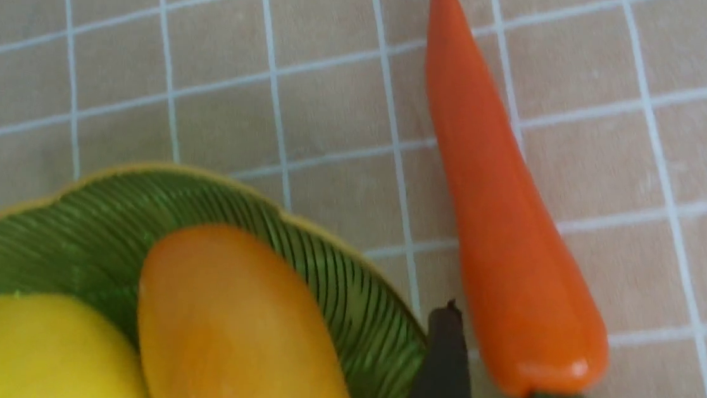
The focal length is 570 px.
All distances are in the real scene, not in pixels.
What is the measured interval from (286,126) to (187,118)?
4.9 cm

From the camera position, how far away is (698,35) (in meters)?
0.224

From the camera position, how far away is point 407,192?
0.239 metres

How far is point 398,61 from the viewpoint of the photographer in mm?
250

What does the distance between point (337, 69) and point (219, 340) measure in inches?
5.26

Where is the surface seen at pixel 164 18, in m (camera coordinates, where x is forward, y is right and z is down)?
(0.282, -0.090, -0.086)

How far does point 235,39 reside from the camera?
27.1 cm

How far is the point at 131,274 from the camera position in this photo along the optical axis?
0.224 metres

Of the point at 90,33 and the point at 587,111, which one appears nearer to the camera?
the point at 587,111

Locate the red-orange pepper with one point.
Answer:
(506, 227)

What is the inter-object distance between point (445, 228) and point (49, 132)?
19.6cm

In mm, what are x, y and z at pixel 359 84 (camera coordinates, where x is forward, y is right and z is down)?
(253, 3, -50)

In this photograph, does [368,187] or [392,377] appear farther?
[368,187]

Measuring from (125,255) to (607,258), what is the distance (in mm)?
186

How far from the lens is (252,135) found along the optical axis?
0.853 feet

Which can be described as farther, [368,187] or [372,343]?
[368,187]

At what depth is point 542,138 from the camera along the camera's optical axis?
0.232 m

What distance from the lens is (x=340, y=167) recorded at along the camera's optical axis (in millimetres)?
248
